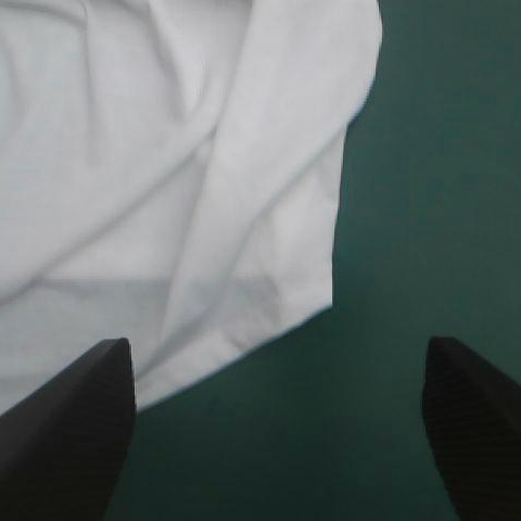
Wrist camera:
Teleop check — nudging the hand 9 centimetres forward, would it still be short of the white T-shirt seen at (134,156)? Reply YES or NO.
YES
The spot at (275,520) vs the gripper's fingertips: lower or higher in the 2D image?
In the 2D image, the spot at (275,520) appears lower than the gripper's fingertips.
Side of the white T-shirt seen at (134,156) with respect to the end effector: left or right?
Looks like left.
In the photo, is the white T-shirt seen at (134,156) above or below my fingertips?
In the photo, the white T-shirt seen at (134,156) is above the fingertips.
